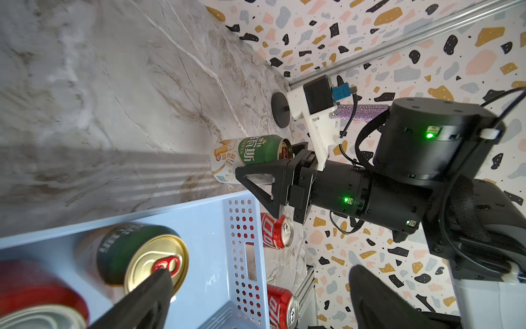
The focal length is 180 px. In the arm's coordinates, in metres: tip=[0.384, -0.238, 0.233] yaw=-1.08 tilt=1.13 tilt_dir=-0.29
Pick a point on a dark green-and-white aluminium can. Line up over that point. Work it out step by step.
Dark green-and-white aluminium can: at (250, 151)
Spot straight below the gripper: (154, 254)
Gap right in the image ≈ 0.094 m
Gap up in the image ≈ 0.104 m
Image right, in the arm's axes = (cos(yaw), sin(yaw)) = (cos(-1.08), sin(-1.08)) = (0.471, -0.882)
Image up, in the arm's axes = (-sin(yaw), cos(yaw)) = (0.882, 0.471)
Move = gap right × image right + gap up × image up = 0.094 × (0.471, -0.882) + 0.104 × (0.882, 0.471) = (0.136, -0.034) m
Target = tip + move = (0.384, -0.238) + (0.136, -0.034) = (0.520, -0.272) m
Length of the move = √(0.136² + (-0.034)²) = 0.140 m
Lined up to begin with (within 0.02 m)? 0.140 ≥ 0.02, so no
